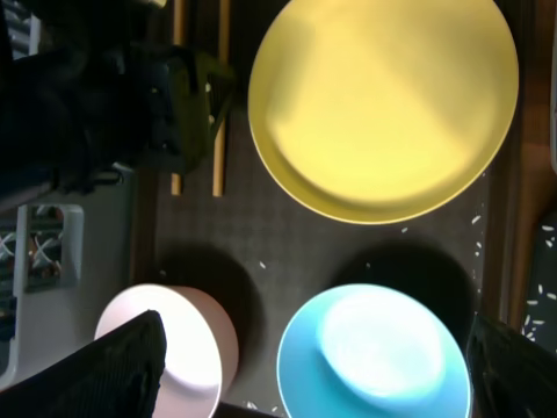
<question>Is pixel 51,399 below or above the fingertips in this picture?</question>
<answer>below</answer>
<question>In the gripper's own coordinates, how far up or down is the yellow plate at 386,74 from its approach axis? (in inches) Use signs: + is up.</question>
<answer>1.8</answer>
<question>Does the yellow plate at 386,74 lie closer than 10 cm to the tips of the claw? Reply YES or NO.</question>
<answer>NO</answer>
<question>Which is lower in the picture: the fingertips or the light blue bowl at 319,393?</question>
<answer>the light blue bowl at 319,393</answer>
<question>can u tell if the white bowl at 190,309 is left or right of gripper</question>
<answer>left</answer>
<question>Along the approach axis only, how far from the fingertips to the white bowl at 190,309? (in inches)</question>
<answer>5.7</answer>
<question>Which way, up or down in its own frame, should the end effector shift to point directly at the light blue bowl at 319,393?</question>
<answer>down</answer>
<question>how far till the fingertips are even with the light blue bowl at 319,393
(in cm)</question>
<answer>11.8</answer>
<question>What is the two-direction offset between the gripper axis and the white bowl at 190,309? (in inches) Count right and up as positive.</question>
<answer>-3.5, -4.3</answer>
